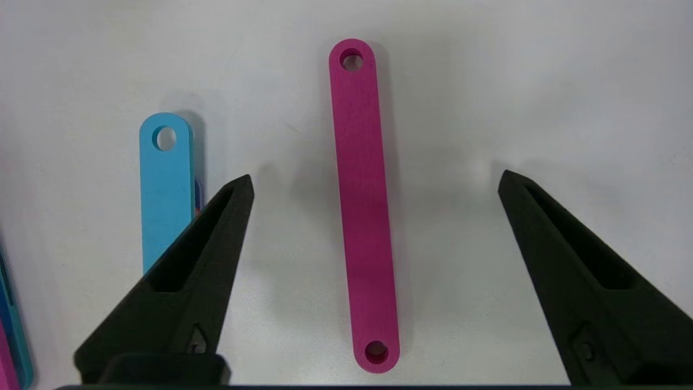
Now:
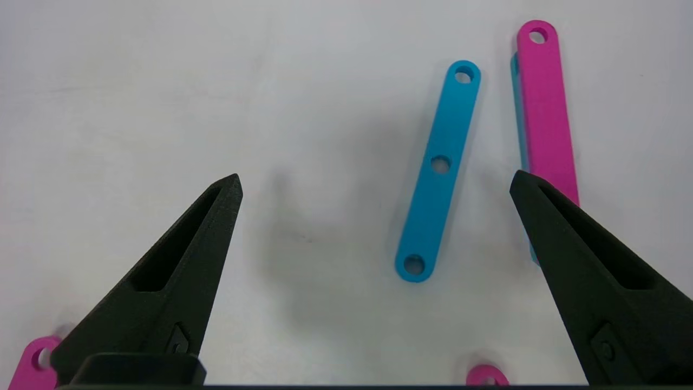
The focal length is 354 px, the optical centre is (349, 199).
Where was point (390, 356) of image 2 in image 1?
[247, 59]
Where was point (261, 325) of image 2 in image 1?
[105, 56]
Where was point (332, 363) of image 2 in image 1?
[186, 79]
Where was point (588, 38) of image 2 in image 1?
out of view
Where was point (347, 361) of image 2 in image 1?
[202, 73]
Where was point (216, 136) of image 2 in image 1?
out of view
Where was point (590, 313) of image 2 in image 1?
on the gripper
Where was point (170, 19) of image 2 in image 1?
out of view
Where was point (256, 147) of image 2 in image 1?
out of view
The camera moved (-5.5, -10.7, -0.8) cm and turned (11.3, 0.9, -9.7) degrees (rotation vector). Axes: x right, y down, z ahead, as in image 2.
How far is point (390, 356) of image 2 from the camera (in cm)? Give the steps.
Match in image 1: (247, 59)
Lens distortion: small
Without the rotation = (247, 59) rotated by (-11.3, -0.9, 9.7) degrees = (265, 120)
Shift in y = 120 − 356 = -236 px
Pixels from centre = 120 − 199 = -79 px
Depth = (focal length × move down − pixels from centre × move ahead) ÷ shift = (354 × (-10.7) − (-79) × (-0.8)) ÷ (-236) = (-3787.8 − 63.2) ÷ (-236) = -3851 ÷ (-236) = 16.3 cm
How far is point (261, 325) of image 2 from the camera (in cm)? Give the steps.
Match in image 1: (105, 56)
Lens distortion: small
Without the rotation = (105, 56) rotated by (-11.3, -0.9, 9.7) degrees = (134, 94)
Shift in y = 94 − 325 = -231 px
Pixels from centre = 94 − 199 = -105 px
Depth = (focal length × move down − pixels from centre × move ahead) ÷ shift = (354 × (-10.7) − (-105) × (-0.8)) ÷ (-231) = (-3787.8 − 84) ÷ (-231) = -3871.8 ÷ (-231) = 16.8 cm
